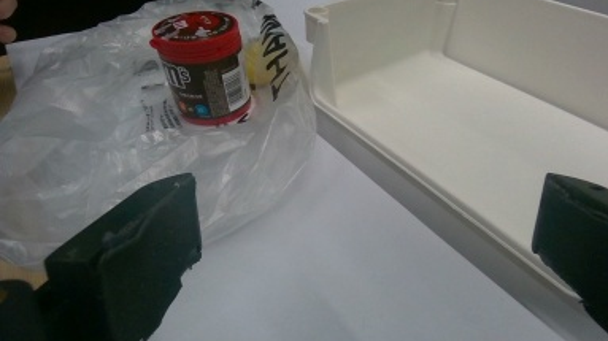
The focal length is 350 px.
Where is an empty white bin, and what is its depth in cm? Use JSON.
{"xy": [492, 124], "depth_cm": 30.1}
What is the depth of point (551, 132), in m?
0.294
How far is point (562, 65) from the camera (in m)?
0.307
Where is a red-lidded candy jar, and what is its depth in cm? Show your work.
Pixel: (200, 68)
Endpoints: (166, 75), (243, 62)
Apparent size = sqrt((243 - 166)**2 + (75 - 62)**2) = 78 px
Actual size ~ 5.8 cm
Depth = focal length * actual size / apparent size = 350 * 5.8 / 78 = 26.0 cm
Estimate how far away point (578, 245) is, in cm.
7.5
